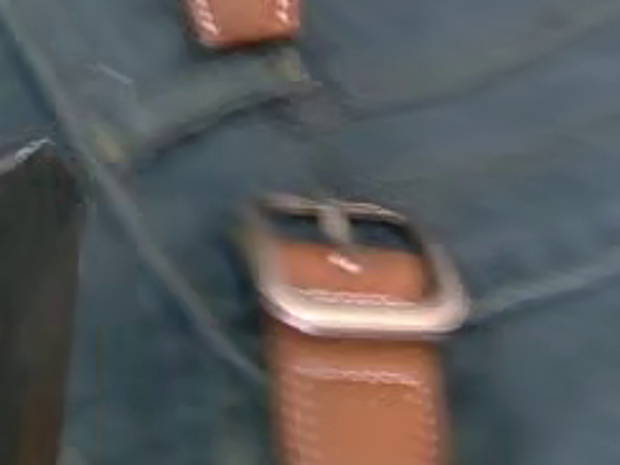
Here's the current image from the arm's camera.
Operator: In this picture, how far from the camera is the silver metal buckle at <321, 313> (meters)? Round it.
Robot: 0.18 meters
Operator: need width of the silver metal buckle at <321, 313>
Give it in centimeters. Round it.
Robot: 4 centimeters
